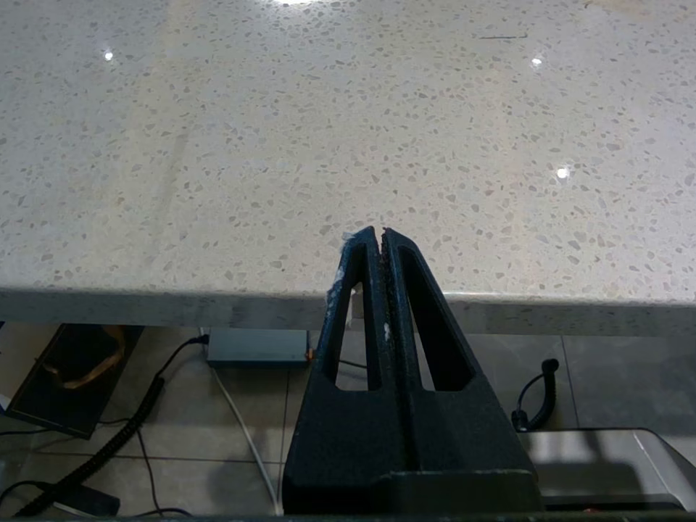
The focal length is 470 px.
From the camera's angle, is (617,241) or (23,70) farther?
(23,70)

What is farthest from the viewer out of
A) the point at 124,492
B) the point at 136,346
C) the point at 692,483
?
the point at 136,346

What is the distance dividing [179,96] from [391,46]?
0.112 m

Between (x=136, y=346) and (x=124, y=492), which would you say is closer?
(x=124, y=492)

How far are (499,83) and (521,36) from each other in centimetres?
4.0

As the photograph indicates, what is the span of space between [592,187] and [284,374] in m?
0.894

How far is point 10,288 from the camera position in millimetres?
184

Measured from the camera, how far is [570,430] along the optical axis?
29.76 inches

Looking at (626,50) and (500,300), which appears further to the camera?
(626,50)

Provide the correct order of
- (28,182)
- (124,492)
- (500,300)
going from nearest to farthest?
(500,300), (28,182), (124,492)

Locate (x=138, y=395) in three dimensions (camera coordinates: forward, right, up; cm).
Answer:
(98.5, -44.3, -28.5)

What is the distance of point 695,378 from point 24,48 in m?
1.285

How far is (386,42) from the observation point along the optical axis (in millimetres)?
251

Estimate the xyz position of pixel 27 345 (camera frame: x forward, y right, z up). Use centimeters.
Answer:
(78.3, -54.3, -14.3)

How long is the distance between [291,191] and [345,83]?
0.070m

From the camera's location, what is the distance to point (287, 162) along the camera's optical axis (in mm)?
212

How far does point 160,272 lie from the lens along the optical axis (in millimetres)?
187

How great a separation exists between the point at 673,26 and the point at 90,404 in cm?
101.2

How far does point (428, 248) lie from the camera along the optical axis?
19.3 cm

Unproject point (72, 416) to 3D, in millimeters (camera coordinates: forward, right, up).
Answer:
(855, -509, -288)

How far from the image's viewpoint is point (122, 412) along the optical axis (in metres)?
0.965

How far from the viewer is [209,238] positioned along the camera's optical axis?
194 millimetres

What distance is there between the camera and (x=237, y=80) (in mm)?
236
